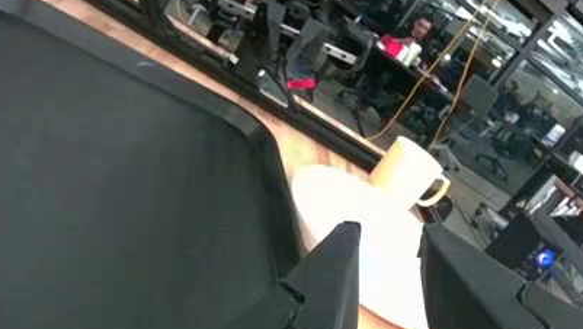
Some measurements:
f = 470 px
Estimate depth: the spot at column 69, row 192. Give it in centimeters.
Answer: ~36.4 centimeters.
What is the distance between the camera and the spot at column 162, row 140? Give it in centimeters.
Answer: ~49.6 centimeters.
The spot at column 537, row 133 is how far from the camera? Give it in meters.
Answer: ~4.566 meters.
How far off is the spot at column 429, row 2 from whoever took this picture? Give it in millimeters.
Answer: ~4315 millimeters.
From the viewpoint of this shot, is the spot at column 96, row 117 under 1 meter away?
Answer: Yes.
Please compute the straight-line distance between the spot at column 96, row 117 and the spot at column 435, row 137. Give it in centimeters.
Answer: ~446.4 centimeters.
